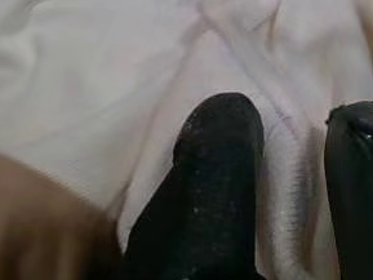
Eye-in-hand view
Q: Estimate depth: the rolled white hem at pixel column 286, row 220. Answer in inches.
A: Roughly 4 in from the viewpoint.
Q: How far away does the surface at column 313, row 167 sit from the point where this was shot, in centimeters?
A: Maybe 10 cm.
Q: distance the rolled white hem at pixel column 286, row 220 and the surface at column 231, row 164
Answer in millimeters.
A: Estimated: 23 mm.
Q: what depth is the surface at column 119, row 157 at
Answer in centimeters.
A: Depth: 13 cm.
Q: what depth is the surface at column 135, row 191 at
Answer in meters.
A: Roughly 0.12 m.
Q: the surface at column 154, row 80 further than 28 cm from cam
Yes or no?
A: no
